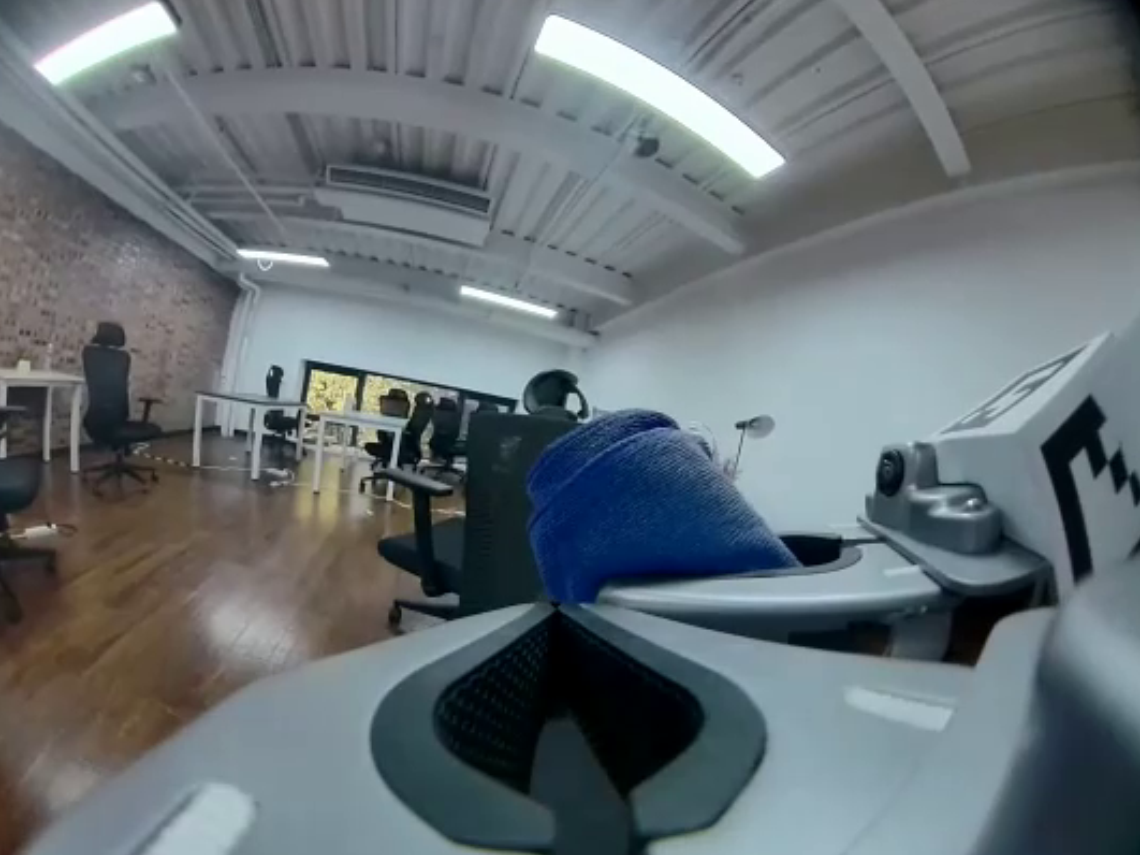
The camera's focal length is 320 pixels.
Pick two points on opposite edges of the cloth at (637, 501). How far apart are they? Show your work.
Real span ≈ 8.0 cm
Edge pixels: (528, 519), (736, 485)
Apparent span = √((736 - 528)² + (519 - 485)²) = 211 px
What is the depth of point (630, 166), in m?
1.734
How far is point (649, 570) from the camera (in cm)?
9.9
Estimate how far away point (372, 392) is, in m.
4.600
